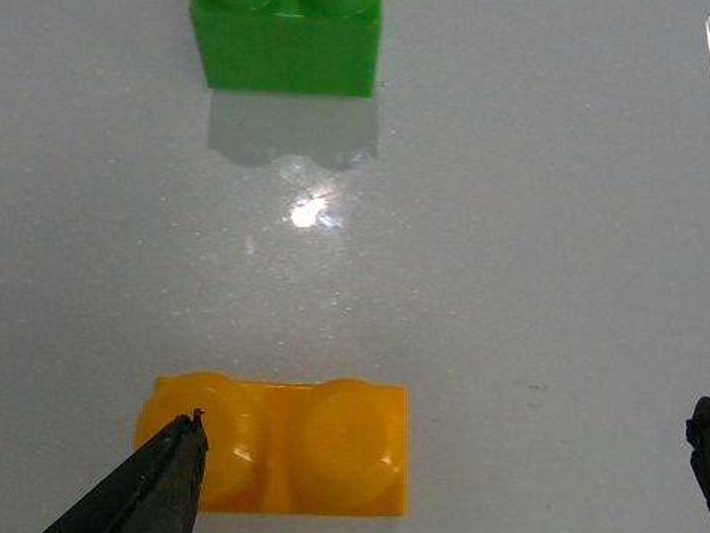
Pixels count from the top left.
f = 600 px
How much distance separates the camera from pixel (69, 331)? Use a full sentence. Looking through the camera, pixel (69, 331) is about 19.6cm away.
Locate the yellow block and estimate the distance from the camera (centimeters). (279, 445), 13.4cm
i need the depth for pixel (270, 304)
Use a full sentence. Pixel (270, 304) appears at a camera distance of 20.3cm.
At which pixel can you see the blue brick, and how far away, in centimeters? The camera can't see the blue brick from here.
